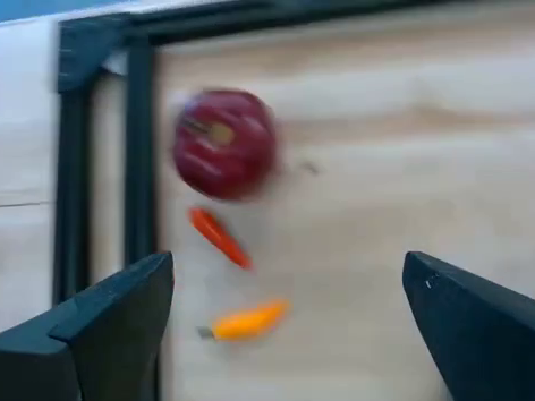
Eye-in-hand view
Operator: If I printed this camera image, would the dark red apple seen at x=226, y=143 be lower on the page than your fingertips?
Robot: no
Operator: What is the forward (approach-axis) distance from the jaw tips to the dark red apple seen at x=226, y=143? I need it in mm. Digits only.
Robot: 106
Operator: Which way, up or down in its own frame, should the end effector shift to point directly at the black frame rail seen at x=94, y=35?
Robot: up
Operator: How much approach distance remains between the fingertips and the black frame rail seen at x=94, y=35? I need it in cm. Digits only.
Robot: 21.3
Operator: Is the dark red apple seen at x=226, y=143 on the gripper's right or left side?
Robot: left
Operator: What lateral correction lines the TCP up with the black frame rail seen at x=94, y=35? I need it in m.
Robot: 0.138 left
